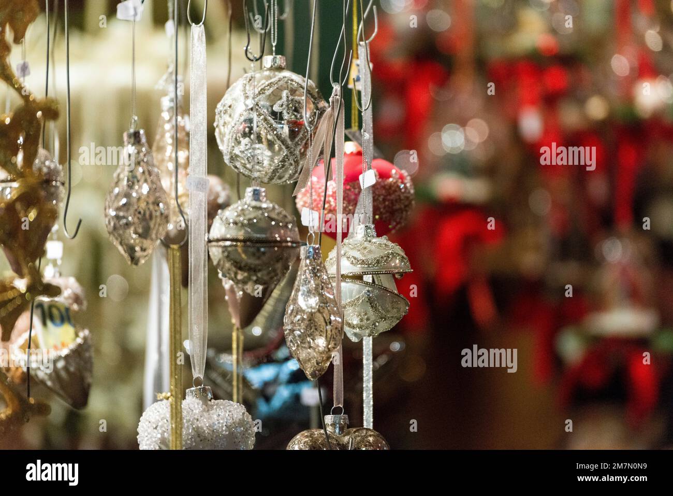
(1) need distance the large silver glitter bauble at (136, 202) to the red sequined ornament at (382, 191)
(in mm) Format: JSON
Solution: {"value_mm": 200}
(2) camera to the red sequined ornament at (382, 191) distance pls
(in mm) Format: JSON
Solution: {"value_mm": 868}
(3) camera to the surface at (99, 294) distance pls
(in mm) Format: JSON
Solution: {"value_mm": 1288}
